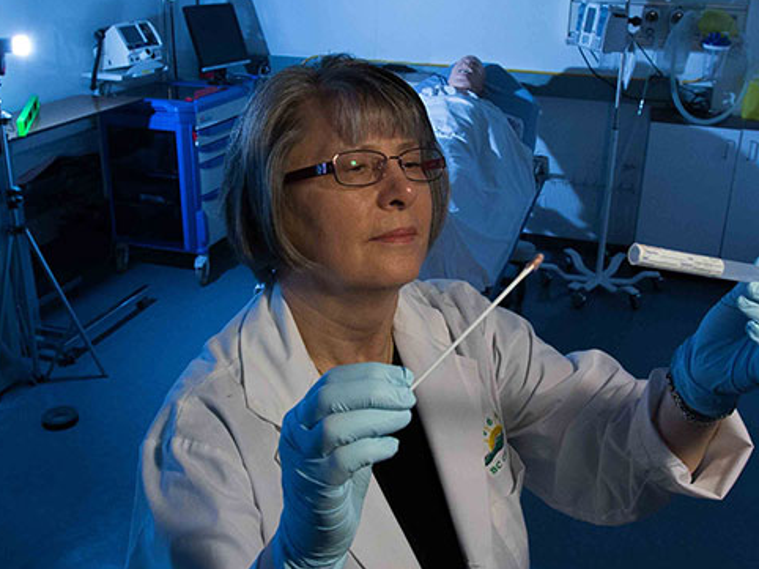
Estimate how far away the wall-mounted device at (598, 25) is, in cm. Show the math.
Opposite edges: (569, 35), (628, 34)
Physical size: about 28.2 cm
Size in pixels = sqrt((628 - 569)^2 + (35 - 34)^2) = 59 px
Focal length: about 830 px
Depth = focal length * physical size / size in pixels = 830 * 28.2 / 59 = 396.7 cm
